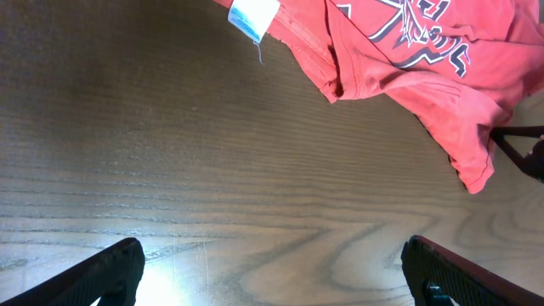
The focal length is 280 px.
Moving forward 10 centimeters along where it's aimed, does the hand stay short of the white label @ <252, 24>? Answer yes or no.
Yes.
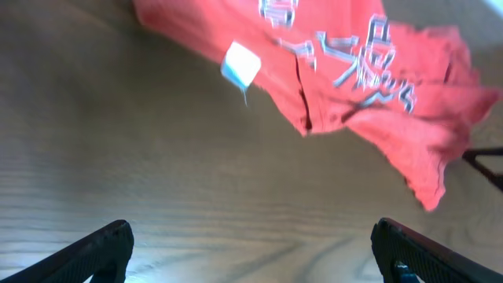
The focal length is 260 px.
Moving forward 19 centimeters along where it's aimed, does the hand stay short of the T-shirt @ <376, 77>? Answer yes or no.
Yes.
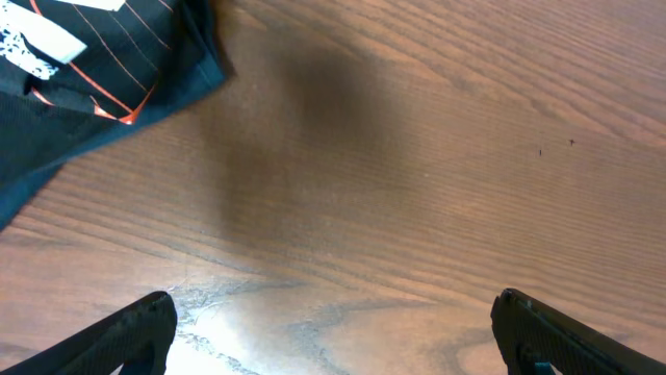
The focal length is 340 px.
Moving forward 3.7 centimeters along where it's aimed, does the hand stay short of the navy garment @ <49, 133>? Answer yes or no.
Yes.
